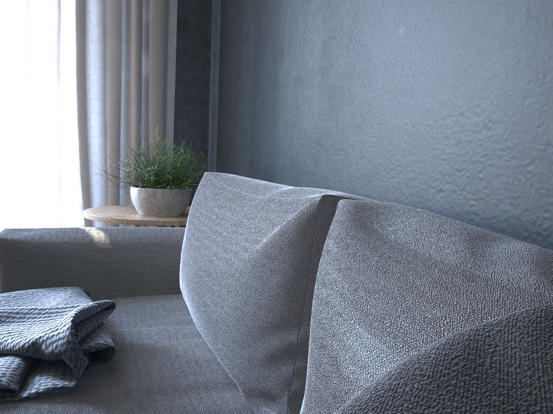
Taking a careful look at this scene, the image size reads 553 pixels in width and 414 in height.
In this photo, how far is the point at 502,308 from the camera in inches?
13.9

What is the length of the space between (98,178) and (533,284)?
96.3 inches

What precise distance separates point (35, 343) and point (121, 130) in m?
1.83

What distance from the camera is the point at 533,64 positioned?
2.31 feet

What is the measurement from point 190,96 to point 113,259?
1.60 metres

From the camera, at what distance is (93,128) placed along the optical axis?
8.09ft

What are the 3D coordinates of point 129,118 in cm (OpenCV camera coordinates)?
(-78, -51, 253)

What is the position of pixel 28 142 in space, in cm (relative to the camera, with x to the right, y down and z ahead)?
(-124, -36, 240)

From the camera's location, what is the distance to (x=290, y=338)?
74 cm

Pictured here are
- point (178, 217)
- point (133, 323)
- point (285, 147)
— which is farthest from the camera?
point (178, 217)

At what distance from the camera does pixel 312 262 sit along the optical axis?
713 millimetres

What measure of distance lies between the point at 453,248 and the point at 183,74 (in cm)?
256

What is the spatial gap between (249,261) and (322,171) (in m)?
0.65

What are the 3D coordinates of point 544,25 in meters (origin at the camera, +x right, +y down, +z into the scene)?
(0.38, -0.27, 0.69)

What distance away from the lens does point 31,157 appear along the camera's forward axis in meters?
2.38

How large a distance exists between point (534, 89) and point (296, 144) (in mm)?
930

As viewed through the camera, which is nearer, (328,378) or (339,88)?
(328,378)

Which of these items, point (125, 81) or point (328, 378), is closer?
point (328, 378)

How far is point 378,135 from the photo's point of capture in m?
1.10

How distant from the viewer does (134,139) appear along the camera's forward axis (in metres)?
2.51

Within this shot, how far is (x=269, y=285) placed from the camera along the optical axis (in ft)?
2.48

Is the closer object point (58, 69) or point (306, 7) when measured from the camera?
point (306, 7)

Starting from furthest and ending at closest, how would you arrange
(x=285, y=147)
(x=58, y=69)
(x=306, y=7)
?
(x=58, y=69) > (x=285, y=147) > (x=306, y=7)
